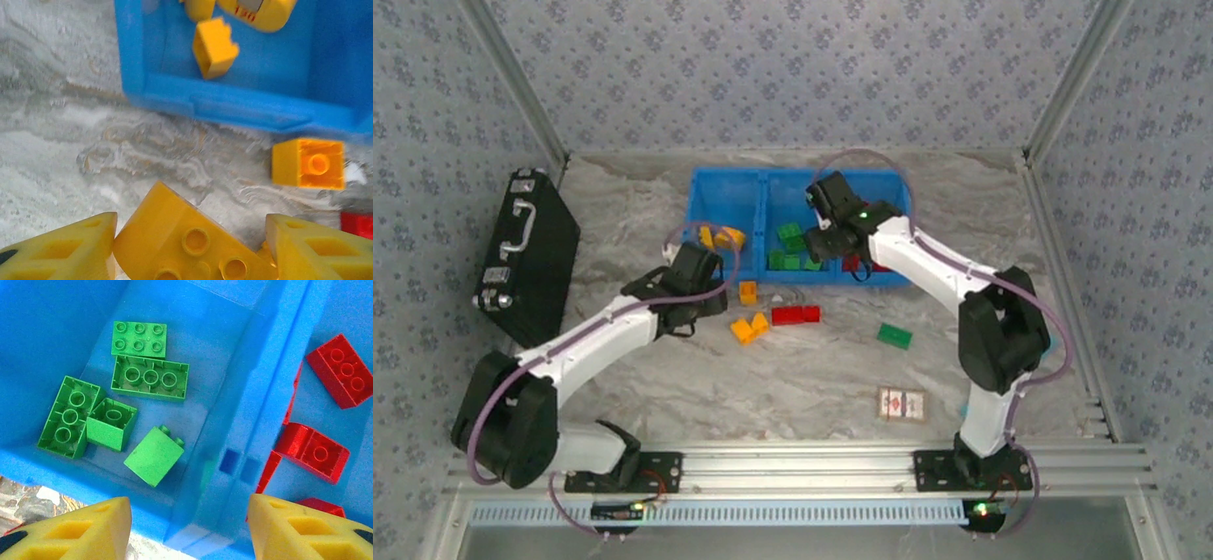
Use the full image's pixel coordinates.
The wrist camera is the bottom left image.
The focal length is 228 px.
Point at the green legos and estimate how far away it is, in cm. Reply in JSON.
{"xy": [150, 378], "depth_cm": 20.4}
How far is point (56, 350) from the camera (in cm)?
16.8
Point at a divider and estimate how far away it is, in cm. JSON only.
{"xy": [274, 397], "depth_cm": 11.0}
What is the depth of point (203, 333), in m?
0.23
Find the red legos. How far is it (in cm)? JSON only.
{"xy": [341, 370], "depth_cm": 21.1}
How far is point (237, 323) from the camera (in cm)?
23.1
